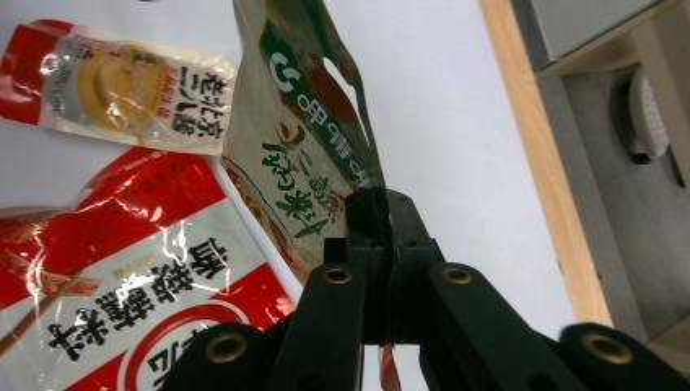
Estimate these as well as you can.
Identify the one closer to the camera: the spot at pixel column 620, row 250 or the spot at pixel column 62, row 204.
=> The spot at pixel column 62, row 204.
Identify the one closer to the camera: the spot at pixel column 72, row 74 or the spot at pixel column 492, row 214.
=> The spot at pixel column 72, row 74.
Identify the one closer to the camera: the spot at pixel column 676, row 127 or the spot at pixel column 620, row 181.
=> The spot at pixel column 676, row 127.
Depth of the spot at pixel column 147, row 98 from the viewer (cm)?
=> 24.3cm.
Any idea how far the spot at pixel column 72, row 74 is from the spot at pixel column 62, row 204 (cm)?
=> 8.5cm.
